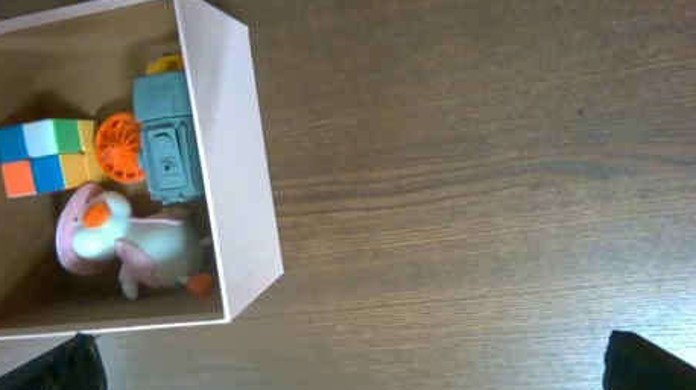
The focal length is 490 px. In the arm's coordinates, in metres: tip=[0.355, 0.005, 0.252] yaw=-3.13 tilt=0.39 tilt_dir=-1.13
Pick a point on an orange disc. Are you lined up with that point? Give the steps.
Orange disc: pixel (117, 137)
Where the gripper would land: (404, 206)
Error right in the picture ~ -0.205 m
Error up in the picture ~ 0.048 m
Picture right, in the arm's axes = (cos(yaw), sin(yaw)) = (cos(-3.13), sin(-3.13)) = (-1.000, -0.012)
Picture up, in the arm's axes = (-sin(yaw), cos(yaw)) = (0.012, -1.000)
Move = error right * picture right + error up * picture up = -0.205 * (-1.000, -0.012) + 0.048 * (0.012, -1.000) = (0.206, -0.046) m
Goal = tip + move = (0.355, 0.005) + (0.206, -0.046) = (0.561, -0.041) m
Length of the move = sqrt(0.206**2 + (-0.046)**2) = 0.211 m
Lined up (within 0.02 m)? 0.211 >= 0.02, so no
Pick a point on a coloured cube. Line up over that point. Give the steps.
Coloured cube: pixel (18, 178)
Where the gripper would land: (404, 206)
Error right in the picture ~ -0.269 m
Error up in the picture ~ 0.018 m
Picture right, in the arm's axes = (cos(yaw), sin(yaw)) = (cos(-3.13), sin(-3.13)) = (-1.000, -0.012)
Picture up, in the arm's axes = (-sin(yaw), cos(yaw)) = (0.012, -1.000)
Move = error right * picture right + error up * picture up = -0.269 * (-1.000, -0.012) + 0.018 * (0.012, -1.000) = (0.269, -0.015) m
Goal = tip + move = (0.355, 0.005) + (0.269, -0.015) = (0.624, -0.010) m
Length of the move = sqrt(0.269**2 + (-0.015)**2) = 0.269 m
Lined up to begin with (within 0.02 m)? 0.269 >= 0.02, so no
